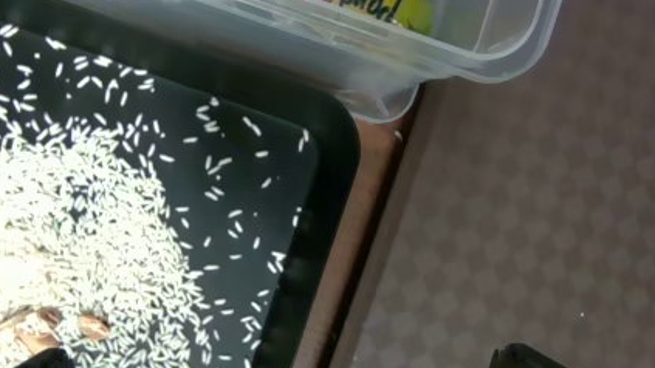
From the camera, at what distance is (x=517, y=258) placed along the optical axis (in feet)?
0.907

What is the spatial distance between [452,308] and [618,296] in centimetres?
9.7

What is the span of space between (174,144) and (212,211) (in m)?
0.037

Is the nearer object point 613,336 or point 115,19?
point 115,19

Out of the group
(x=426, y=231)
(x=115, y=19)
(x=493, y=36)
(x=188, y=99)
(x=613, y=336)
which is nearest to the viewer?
(x=493, y=36)

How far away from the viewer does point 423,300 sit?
0.867 feet

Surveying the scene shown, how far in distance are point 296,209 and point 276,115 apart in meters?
0.048

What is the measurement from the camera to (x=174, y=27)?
0.717 feet

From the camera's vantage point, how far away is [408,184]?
0.864 ft

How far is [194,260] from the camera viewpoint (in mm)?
238

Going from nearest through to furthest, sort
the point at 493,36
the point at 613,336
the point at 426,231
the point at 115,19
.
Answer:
the point at 493,36
the point at 115,19
the point at 426,231
the point at 613,336

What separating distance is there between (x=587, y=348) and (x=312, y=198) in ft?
0.573

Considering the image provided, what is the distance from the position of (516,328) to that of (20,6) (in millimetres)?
291

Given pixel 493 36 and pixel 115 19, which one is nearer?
pixel 493 36

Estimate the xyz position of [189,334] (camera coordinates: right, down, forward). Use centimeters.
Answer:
(-6.7, 7.3, 23.7)

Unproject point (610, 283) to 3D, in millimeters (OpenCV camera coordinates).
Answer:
(155, 55, 289)

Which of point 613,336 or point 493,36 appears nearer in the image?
point 493,36

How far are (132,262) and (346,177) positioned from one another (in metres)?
0.109

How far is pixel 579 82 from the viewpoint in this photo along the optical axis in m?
0.286

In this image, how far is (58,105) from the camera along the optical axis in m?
0.225

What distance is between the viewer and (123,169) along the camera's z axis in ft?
0.759

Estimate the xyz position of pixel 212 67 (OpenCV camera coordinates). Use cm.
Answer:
(-5.3, -5.4, 22.9)

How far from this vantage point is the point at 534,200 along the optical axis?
279 millimetres
